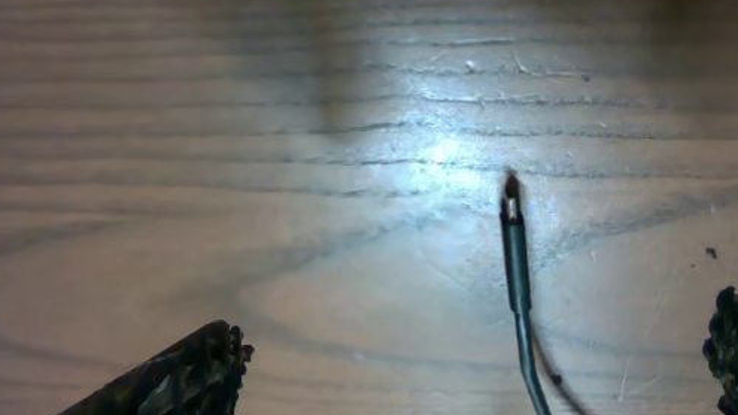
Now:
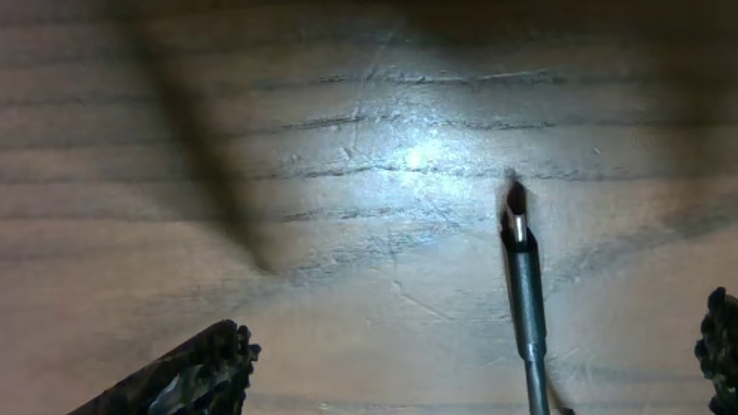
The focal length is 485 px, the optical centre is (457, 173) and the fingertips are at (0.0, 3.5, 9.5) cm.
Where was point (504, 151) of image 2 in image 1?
[503, 152]
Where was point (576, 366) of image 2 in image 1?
[561, 335]
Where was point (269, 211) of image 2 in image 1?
[332, 188]
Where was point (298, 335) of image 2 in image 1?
[345, 289]
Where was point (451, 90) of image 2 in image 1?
[465, 106]
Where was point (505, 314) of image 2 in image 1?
[503, 283]
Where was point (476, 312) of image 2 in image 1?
[481, 280]
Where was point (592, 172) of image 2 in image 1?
[568, 170]
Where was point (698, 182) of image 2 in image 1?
[649, 182]
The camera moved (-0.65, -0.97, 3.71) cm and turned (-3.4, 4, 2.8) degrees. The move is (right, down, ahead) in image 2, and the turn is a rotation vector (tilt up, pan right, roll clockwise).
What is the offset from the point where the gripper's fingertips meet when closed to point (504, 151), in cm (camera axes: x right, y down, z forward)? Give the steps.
Same point in image 1: (503, 152)
Lens distortion: small
Without the rotation = (503, 152) rotated by (3.4, -4, -2.8) degrees = (467, 122)
Shift in x = 467 - 504 = -37 px
Pixels from centre = 467 - 457 = 10 px
Depth = (focal length * move right - pixels from centre * move ahead) / shift = (485 * (-0.65) - 10 * 3.71) / (-37) = (-315.25 - 37.1) / (-37) = -352.35 / (-37) = 9.5 cm
Right of the camera = (x - centre x) * depth / focal length = (504 - 457) * 9.5 / 485 = 0.9 cm
Down from the camera = (y - centre y) * depth / focal length = (151 - 173) * 9.5 / 485 = -0.4 cm
Offset = (right, down, depth) - fingertips = (0.9, -0.4, 9.5) - (0.0, 3.5, 9.5) = (0.9, -3.9, 0.0) cm
Between the fingers? no
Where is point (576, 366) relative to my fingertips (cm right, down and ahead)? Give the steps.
Same point in image 1: (561, 335)
Lens distortion: small
Without the rotation = (561, 335) rotated by (3.4, -4, -2.8) degrees = (531, 297)
Shift in y = 297 - 366 = -69 px
Pixels from centre = 297 - 173 = 124 px
Depth = (focal length * move down - pixels from centre * move ahead) / shift = (485 * (-0.97) - 124 * 3.71) / (-69) = (-470.45 - 460.04) / (-69) = -930.49 / (-69) = 13.5 cm
Right of the camera = (x - centre x) * depth / focal length = (576 - 457) * 13.5 / 485 = 3.3 cm
Down from the camera = (y - centre y) * depth / focal length = (366 - 173) * 13.5 / 485 = 5.4 cm
Offset = (right, down, depth) - fingertips = (3.3, 5.4, 13.5) - (0.0, 3.5, 9.5) = (3.3, 1.9, 4.0) cm
Between the fingers? no
